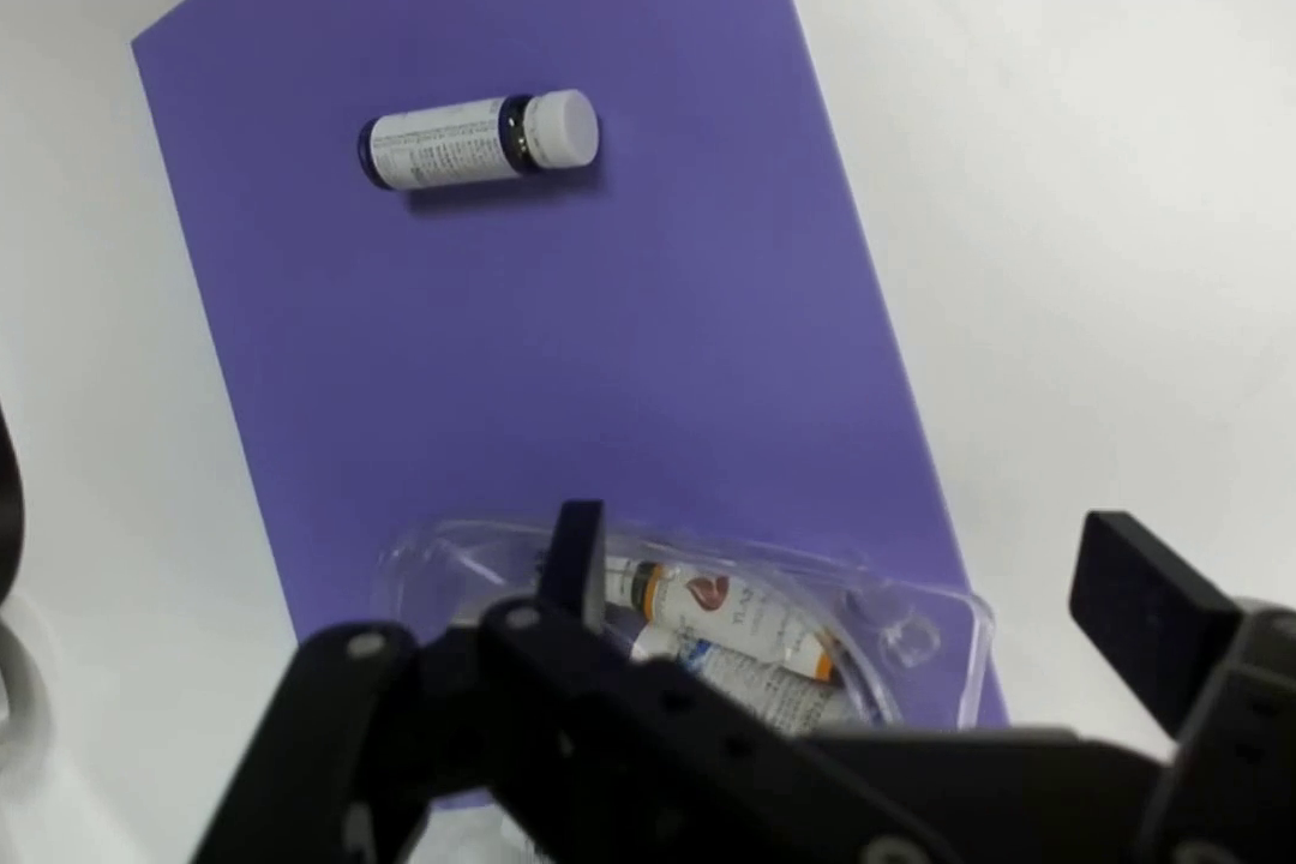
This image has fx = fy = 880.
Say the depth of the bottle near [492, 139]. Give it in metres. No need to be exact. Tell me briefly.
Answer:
The bottle near [492, 139] is at a depth of 0.27 m.
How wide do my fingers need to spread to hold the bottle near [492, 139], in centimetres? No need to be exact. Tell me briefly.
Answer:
To grasp the bottle near [492, 139], the gripper must open about 2 cm.
